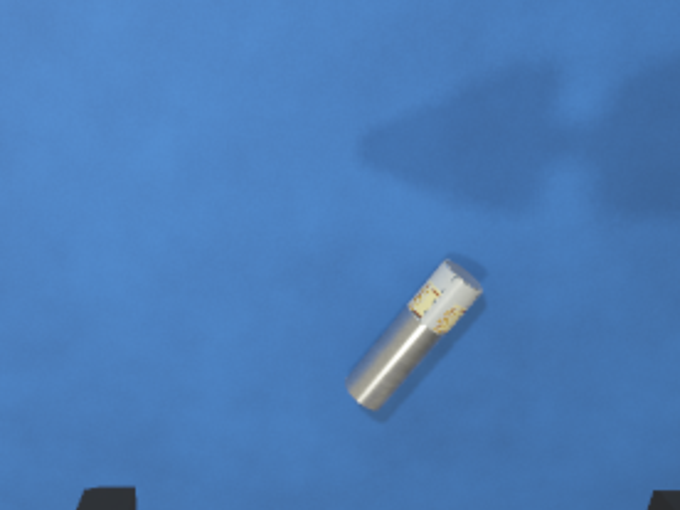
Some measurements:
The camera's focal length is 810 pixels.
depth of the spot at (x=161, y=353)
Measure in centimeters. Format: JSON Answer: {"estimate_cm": 24.9}
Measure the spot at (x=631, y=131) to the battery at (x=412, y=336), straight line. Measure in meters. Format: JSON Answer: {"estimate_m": 0.084}
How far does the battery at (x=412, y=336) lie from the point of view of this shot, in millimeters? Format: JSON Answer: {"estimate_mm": 241}
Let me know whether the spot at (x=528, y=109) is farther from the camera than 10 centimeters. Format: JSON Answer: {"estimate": true}
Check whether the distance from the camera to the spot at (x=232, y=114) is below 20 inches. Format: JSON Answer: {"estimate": true}
